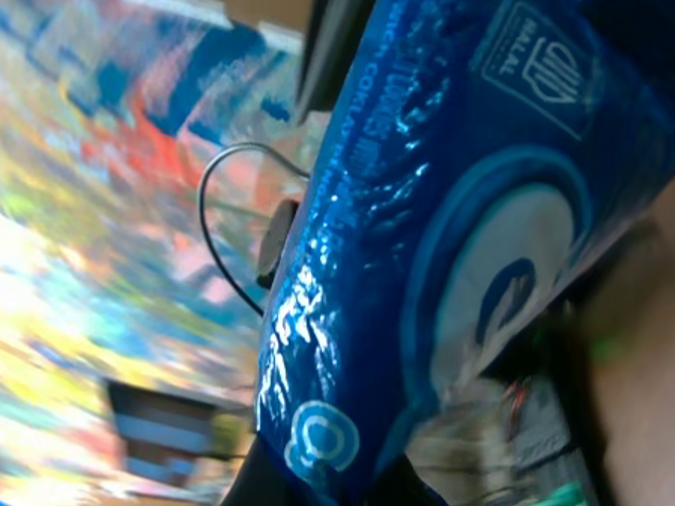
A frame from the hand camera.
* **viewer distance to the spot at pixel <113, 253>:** 1212 millimeters
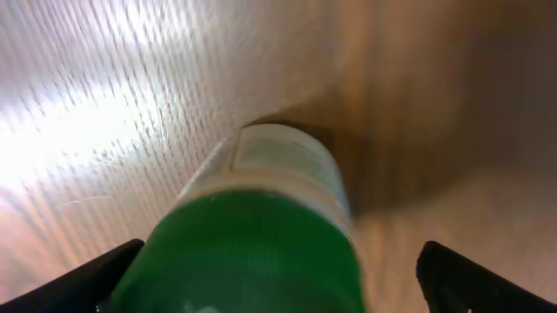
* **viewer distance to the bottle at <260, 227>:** 69 millimeters
